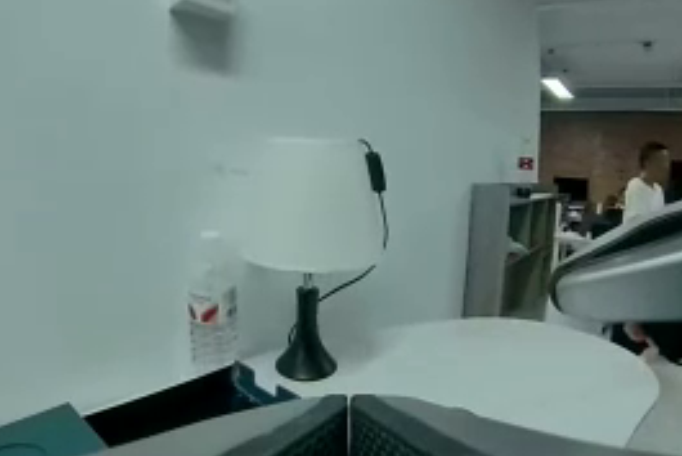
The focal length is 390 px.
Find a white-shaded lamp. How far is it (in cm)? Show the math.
Position in the image: (312, 209)
Endpoints: (244, 256), (375, 262)
Span in pixels = √((375 − 244)² + (262 − 256)²) = 131 px
Physical span ≈ 17.5 cm
Distance = focal length × physical span ÷ span in pixels = 390 × 17.5 ÷ 131 = 52.1 cm
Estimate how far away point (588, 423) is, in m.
0.434
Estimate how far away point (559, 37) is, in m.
3.435
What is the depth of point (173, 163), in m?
0.510
